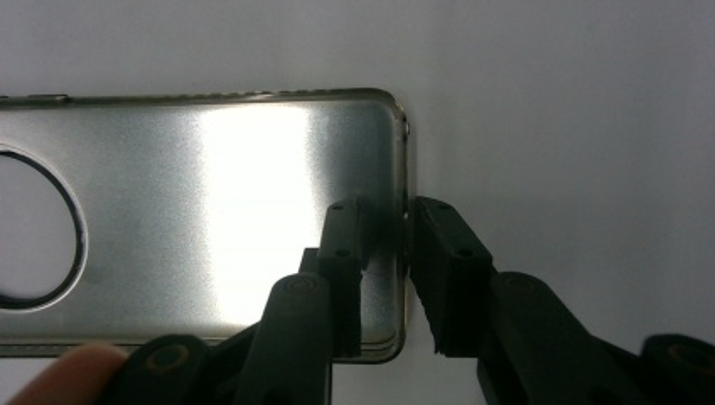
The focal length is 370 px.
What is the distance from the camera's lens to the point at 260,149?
0.113 m

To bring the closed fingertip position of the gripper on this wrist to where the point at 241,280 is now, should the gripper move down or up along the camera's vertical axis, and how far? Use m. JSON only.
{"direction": "down", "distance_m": 0.018}

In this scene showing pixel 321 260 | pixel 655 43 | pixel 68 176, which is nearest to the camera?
pixel 321 260

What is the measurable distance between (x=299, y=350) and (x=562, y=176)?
9.3 centimetres

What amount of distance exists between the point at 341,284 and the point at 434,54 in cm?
7.2

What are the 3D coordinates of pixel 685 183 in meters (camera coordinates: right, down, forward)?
(0.095, -0.006, 0.105)

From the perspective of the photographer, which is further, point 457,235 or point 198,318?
point 198,318

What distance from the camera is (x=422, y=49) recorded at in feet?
0.344

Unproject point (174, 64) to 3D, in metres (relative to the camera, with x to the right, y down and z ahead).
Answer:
(-0.056, -0.042, 0.111)

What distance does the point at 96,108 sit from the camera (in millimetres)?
115

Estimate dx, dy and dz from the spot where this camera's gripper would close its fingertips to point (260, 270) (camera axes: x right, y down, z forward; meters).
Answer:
(-0.041, 0.015, 0.006)

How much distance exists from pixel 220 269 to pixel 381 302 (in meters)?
0.054

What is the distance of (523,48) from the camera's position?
0.103m

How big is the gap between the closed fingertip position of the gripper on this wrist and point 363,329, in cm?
3.6

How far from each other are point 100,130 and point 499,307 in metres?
0.127

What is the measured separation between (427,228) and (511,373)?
0.034 meters

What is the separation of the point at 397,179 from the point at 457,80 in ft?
0.110

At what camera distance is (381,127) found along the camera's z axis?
10.9 cm

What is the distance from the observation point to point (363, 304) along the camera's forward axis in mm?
119

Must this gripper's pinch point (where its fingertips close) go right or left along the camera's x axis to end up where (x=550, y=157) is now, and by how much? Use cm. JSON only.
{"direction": "right", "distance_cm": 4.7}

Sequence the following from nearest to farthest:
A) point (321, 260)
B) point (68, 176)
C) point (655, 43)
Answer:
point (321, 260)
point (655, 43)
point (68, 176)

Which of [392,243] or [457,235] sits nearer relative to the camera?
[457,235]

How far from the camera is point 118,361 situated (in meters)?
0.052

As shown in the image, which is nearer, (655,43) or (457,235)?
(457,235)

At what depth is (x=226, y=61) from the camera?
4.31 inches

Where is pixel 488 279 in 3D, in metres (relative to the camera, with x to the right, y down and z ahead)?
(0.025, 0.014, 0.069)

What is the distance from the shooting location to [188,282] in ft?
0.403
